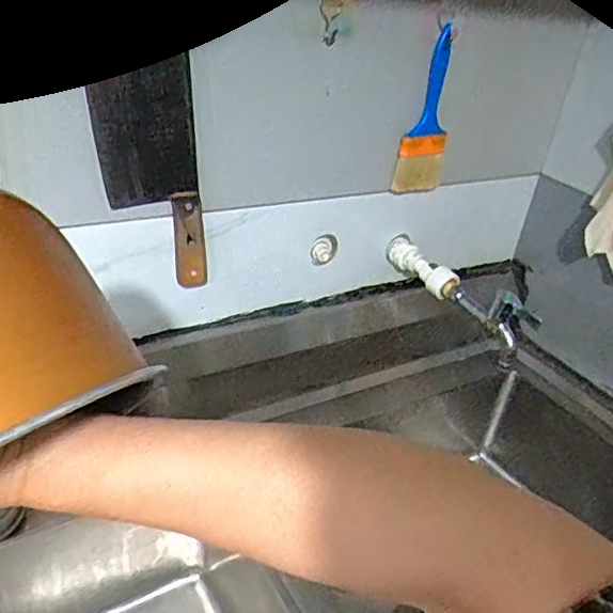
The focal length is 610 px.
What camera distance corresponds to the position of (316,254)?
2.741 ft

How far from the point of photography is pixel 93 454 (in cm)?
30.7

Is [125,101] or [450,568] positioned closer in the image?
[450,568]

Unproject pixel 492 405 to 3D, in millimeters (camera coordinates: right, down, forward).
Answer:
(317, 168, 1042)

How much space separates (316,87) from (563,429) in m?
0.701

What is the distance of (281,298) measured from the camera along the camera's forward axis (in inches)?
32.89

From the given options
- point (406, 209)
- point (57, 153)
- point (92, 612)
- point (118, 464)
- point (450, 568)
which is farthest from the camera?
point (406, 209)

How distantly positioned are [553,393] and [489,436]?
13.5cm

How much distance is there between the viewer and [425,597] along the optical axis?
0.891ft

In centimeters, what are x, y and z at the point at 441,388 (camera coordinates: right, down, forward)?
(24.5, 14.8, 111.1)

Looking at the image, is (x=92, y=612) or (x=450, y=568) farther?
(x=92, y=612)

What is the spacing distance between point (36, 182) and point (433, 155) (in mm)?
497

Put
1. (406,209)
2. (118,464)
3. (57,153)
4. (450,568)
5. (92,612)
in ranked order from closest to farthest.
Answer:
(450,568)
(118,464)
(57,153)
(92,612)
(406,209)

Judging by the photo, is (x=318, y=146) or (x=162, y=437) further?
(x=318, y=146)

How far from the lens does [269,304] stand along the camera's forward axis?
0.828 m

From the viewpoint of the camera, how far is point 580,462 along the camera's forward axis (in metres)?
1.058

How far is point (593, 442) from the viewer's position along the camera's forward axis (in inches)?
40.15

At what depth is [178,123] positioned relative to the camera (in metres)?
0.626

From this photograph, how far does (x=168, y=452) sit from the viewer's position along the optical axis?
0.302 m

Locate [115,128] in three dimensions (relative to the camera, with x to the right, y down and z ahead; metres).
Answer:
(-0.189, -0.176, 0.606)

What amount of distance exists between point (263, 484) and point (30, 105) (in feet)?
1.473

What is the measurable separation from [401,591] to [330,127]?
1.958 ft

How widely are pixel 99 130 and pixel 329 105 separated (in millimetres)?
280
